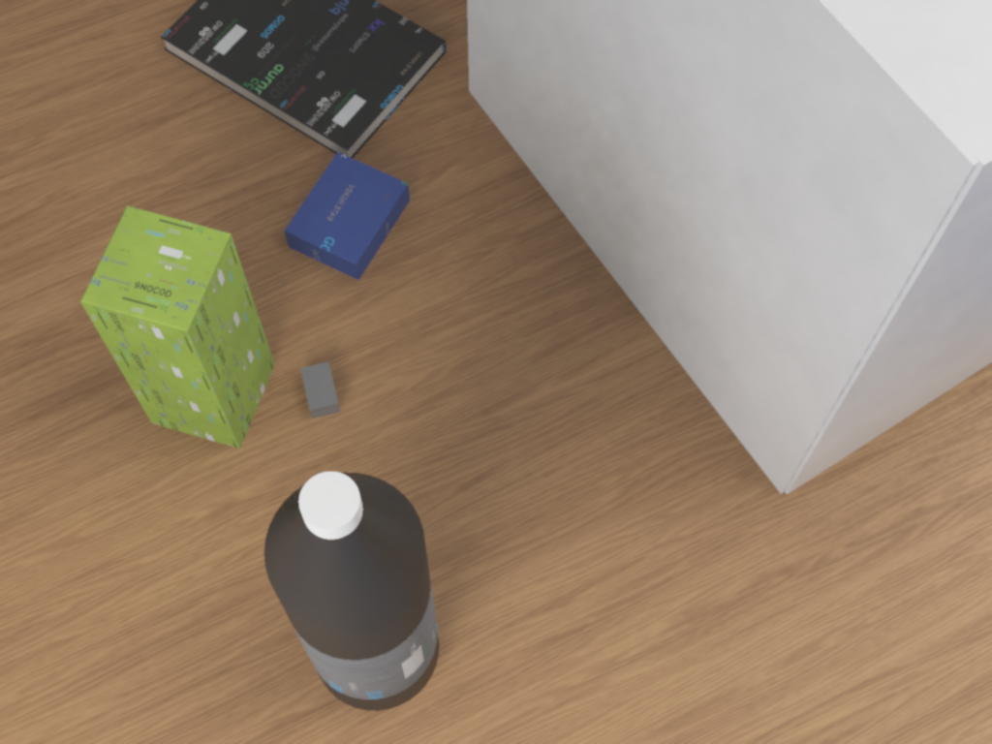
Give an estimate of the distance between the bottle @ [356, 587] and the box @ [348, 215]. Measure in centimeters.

43.4 centimetres.

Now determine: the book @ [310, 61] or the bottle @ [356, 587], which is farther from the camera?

The book.

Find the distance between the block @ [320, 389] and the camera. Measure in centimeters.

101.3 centimetres.

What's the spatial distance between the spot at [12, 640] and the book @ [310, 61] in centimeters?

52.3 centimetres.

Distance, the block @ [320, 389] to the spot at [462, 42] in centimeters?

35.3 centimetres.

